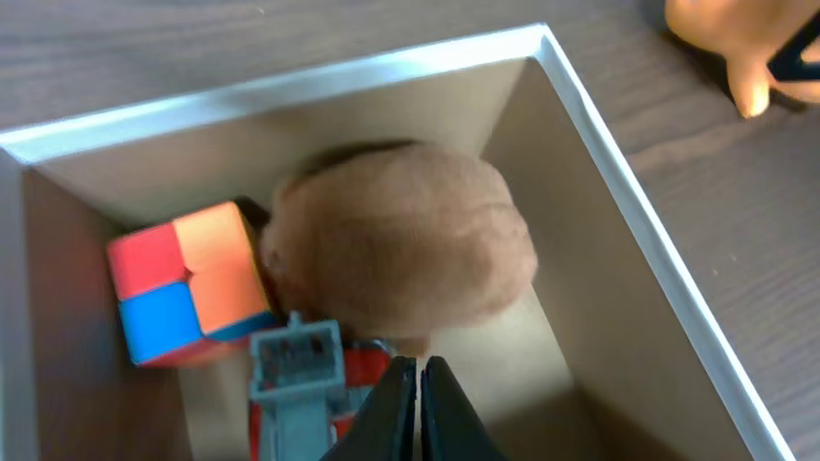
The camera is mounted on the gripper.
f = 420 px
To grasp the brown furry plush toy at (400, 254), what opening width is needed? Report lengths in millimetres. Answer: about 96 mm
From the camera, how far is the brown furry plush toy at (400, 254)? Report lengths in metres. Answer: about 0.134 m
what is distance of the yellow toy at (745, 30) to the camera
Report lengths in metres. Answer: about 0.263 m
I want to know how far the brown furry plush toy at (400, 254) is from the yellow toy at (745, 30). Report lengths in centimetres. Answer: about 28.6 cm
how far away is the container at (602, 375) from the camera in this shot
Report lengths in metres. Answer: about 0.184 m
